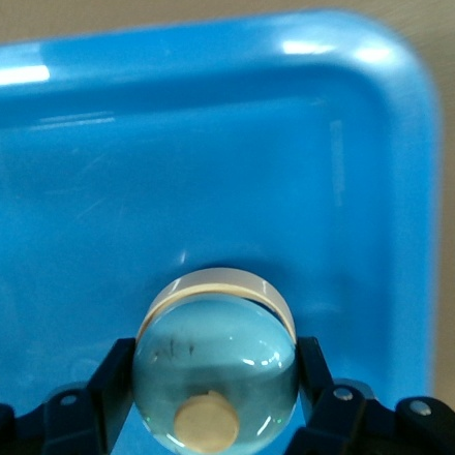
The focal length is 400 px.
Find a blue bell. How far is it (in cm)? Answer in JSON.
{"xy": [214, 372], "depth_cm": 12.1}
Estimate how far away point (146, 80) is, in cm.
11.7
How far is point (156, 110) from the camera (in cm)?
14.4
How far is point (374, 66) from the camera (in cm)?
11.3
